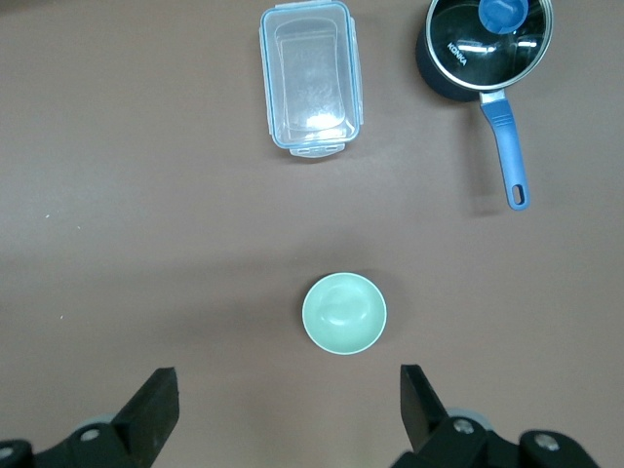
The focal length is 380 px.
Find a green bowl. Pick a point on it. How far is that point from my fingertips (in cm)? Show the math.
Where the fingertips would meet: at (289, 372), depth ≈ 16.4 cm
Green bowl: at (345, 312), depth ≈ 64.7 cm
Ahead = object depth - fingertip depth = 64.7 - 16.4 = 48.3 cm
Right of the fingertips ≈ 6.4 cm
Down from the fingertips ≈ 7.2 cm
Total distance = √(ahead² + right² + down²) = √(48.3² + 6.4² + 7.2²) = 49.3 cm
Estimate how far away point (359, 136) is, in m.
0.62
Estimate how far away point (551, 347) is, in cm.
64.3
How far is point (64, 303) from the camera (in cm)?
67.4
